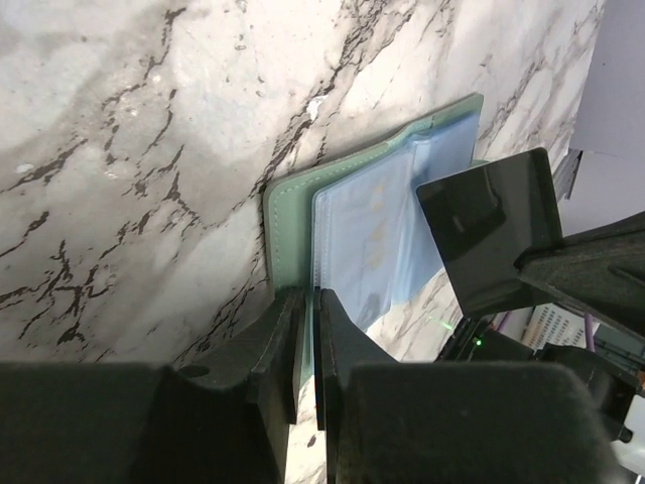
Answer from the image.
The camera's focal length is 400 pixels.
**For this image, determine the depth of the spot at pixel [482, 346]. Reply in plain English.**
Measured from the camera, the spot at pixel [482, 346] is 0.421 m away.

**Give the range difference of the spot at pixel [581, 227] relative to the spot at pixel [541, 433]. Reply in plain English.**
Measured from the camera, the spot at pixel [581, 227] sits behind the spot at pixel [541, 433] by 0.584 m.

**What is the depth value of the spot at pixel [102, 298]? Reply in plain English.**
The depth at the spot at pixel [102, 298] is 0.096 m.

**What is the Euclidean distance between the spot at pixel [161, 89] and the spot at pixel [102, 298]? Reply in plain English.**
The spot at pixel [161, 89] and the spot at pixel [102, 298] sit about 0.052 m from each other.

**What's the camera depth reading for the spot at pixel [445, 35]? Reply in plain English.**
Looking through the camera, the spot at pixel [445, 35] is about 0.171 m away.

**In the actual world, the spot at pixel [541, 433] is how far from the spot at pixel [342, 49]? Reply in plain English.**
Measured in 3D, the distance from the spot at pixel [541, 433] to the spot at pixel [342, 49] is 0.124 m.

